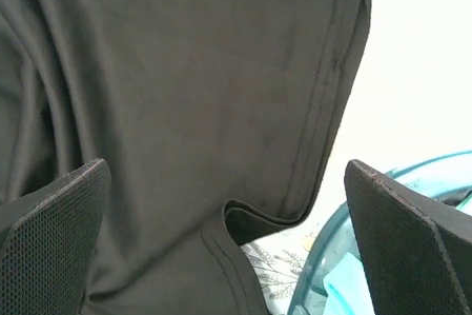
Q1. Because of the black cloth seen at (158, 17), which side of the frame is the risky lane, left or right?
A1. left

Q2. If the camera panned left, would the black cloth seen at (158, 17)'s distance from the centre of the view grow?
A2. no

